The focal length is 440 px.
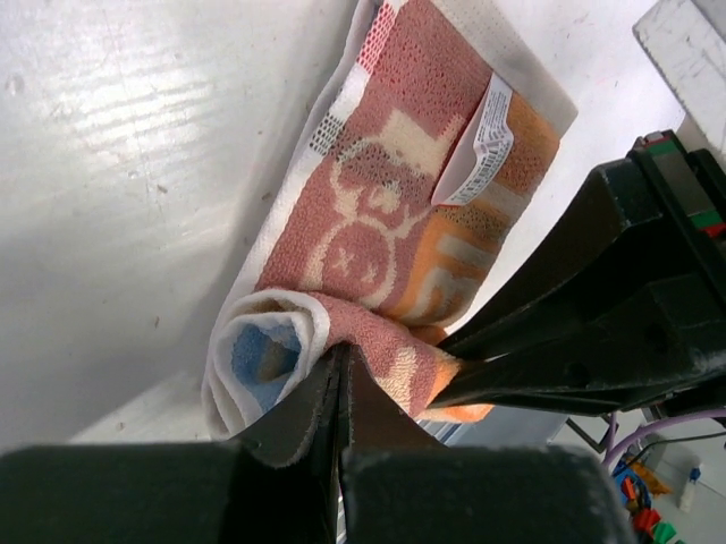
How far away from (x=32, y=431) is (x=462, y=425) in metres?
0.323

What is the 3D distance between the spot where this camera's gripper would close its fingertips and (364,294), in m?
0.024

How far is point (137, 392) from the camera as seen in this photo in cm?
13.4

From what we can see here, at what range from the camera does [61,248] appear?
10.2 centimetres

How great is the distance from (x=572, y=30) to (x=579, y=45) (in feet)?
0.059

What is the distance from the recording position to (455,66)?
0.494 ft

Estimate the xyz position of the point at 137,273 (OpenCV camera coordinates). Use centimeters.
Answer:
(-6.2, -0.1, 11.8)

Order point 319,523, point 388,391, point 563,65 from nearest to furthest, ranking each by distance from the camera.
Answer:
point 319,523
point 388,391
point 563,65

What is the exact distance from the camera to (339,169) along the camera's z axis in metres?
0.140

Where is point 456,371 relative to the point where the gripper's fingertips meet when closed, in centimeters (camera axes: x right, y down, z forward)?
(4.3, 1.4, 3.1)

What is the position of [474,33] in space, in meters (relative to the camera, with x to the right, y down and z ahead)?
(0.036, -0.083, 0.150)

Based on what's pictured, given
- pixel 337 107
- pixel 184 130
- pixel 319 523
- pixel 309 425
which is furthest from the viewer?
pixel 337 107

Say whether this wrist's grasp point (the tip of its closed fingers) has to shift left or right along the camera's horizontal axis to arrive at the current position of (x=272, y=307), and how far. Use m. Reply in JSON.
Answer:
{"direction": "left", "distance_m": 0.022}

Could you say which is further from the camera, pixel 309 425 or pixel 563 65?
pixel 563 65

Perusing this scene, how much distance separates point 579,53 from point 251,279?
0.781 feet

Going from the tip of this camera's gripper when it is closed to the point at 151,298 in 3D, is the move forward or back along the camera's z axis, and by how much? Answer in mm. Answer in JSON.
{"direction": "back", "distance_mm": 24}

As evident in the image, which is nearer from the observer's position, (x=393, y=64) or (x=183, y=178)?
(x=183, y=178)

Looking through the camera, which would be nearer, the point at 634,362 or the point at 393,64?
the point at 634,362

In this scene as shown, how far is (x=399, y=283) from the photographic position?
0.175 m

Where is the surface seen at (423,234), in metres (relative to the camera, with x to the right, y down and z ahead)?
(0.021, -0.017, 0.176)

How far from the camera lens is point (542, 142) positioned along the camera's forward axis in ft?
0.618

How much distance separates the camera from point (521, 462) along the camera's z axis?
33mm

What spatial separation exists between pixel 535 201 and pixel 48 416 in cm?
29.1

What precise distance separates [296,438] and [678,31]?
126mm

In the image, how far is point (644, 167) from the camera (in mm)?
117

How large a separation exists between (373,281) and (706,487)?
321.9 cm

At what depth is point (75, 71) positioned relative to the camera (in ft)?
0.294
